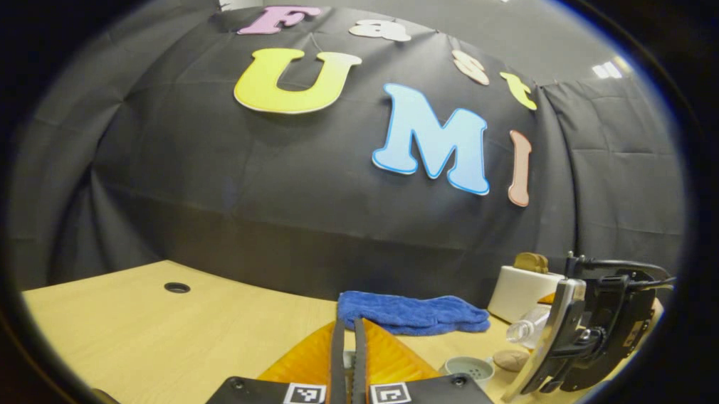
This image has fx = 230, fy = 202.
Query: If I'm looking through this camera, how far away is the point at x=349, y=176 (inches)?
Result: 21.7
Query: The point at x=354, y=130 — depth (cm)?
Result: 57.4
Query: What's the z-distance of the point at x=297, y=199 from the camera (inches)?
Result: 20.2
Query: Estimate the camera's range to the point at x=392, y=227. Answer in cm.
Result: 55.6
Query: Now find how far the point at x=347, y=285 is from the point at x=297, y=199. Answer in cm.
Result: 26.7
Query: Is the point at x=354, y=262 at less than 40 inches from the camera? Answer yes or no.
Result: Yes.
